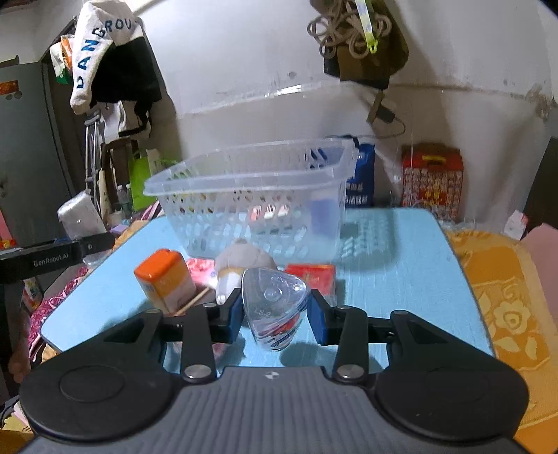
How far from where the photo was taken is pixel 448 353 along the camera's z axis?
54 millimetres

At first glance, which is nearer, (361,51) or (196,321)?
(196,321)

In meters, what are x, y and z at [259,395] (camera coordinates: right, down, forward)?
(-0.004, 0.035, 0.049)

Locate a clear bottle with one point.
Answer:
(273, 307)

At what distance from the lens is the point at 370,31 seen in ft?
1.653

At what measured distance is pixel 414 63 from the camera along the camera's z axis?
2.373ft

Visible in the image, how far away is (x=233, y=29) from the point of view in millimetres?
860

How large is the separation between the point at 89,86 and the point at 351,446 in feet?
3.931

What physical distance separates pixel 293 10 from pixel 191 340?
1155 mm

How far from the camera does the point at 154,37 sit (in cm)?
95.2

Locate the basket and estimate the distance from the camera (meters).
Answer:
(251, 199), 0.279 meters

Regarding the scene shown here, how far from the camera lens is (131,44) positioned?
2.886ft

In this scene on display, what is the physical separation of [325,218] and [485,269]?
0.552 meters

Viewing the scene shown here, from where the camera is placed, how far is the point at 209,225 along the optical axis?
333mm

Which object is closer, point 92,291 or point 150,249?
point 92,291

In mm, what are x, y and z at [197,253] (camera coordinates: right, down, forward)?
(-119, 31, 384)

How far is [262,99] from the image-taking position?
998 mm

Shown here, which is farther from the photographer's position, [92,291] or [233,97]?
[233,97]

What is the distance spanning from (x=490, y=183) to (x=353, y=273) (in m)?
1.015
